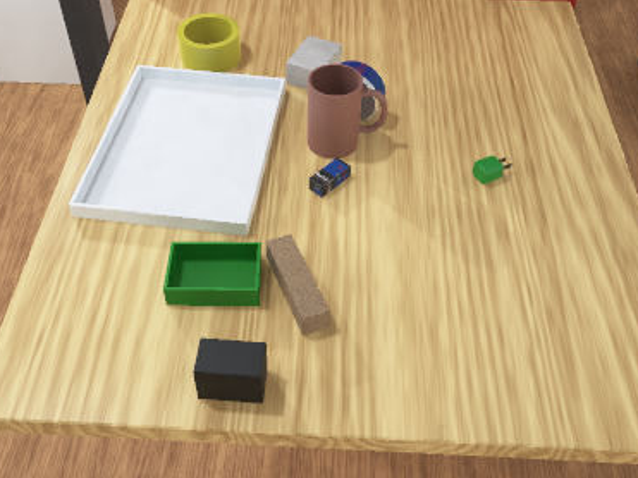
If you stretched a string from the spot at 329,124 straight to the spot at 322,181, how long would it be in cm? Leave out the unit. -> 8
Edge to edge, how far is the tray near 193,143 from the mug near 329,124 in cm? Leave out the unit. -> 5
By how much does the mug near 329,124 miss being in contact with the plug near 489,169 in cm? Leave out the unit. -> 13
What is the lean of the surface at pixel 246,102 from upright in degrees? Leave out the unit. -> 90
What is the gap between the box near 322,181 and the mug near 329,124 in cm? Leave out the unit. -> 2
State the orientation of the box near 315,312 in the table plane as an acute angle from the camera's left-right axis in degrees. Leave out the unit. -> 68
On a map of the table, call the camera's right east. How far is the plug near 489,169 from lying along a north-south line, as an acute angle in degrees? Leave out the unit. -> 62
